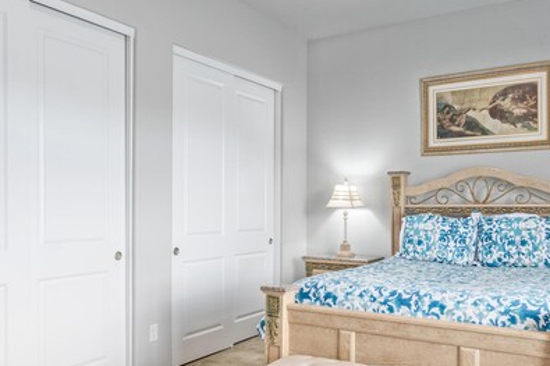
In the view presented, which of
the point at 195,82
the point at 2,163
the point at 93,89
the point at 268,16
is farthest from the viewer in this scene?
the point at 268,16

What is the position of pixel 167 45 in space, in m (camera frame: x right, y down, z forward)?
(-0.75, -0.98, 3.59)

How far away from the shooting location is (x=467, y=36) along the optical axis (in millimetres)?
4293

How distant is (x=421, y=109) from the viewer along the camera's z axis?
4494 millimetres

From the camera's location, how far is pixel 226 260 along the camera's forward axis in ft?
13.6

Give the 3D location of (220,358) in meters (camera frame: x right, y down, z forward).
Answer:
(-0.42, 1.38, 3.86)

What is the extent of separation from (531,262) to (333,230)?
1.96 m

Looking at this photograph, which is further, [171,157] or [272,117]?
[272,117]

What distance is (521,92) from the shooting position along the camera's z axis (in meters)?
4.02

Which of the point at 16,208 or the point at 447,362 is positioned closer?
the point at 447,362

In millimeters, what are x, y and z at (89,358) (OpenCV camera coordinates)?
(-1135, 1082, 3079)

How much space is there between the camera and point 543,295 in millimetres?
2217

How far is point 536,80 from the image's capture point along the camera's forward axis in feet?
13.0

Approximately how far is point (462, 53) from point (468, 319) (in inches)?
112

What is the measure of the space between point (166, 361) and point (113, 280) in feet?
2.37

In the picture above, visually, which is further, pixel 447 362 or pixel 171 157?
pixel 171 157

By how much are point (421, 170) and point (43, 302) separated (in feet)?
10.5

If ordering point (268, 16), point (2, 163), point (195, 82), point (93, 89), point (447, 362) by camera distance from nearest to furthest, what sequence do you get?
point (447, 362)
point (2, 163)
point (93, 89)
point (195, 82)
point (268, 16)

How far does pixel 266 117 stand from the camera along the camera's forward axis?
467 centimetres

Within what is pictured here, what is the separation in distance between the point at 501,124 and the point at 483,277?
1.72m

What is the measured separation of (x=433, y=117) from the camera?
14.5ft

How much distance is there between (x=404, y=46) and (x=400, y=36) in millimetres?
110

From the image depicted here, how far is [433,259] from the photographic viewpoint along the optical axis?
376cm
